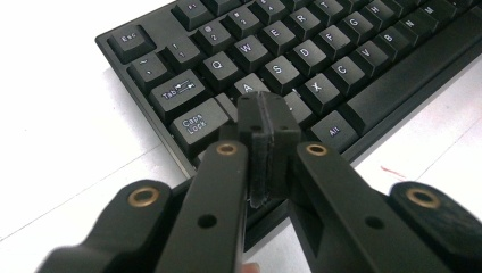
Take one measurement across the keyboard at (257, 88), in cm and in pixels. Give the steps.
Physical size ~ 15.9 cm
Edge pixels: (127, 88), (437, 88)
Apparent size = 437 - 127 = 310 px
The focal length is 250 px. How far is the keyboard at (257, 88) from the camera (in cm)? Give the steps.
Distance from the camera = focal length * physical size / apparent size = 250 * 15.9 / 310 = 12.8 cm
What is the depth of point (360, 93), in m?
0.120
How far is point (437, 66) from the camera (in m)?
0.130
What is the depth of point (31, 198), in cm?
10.9
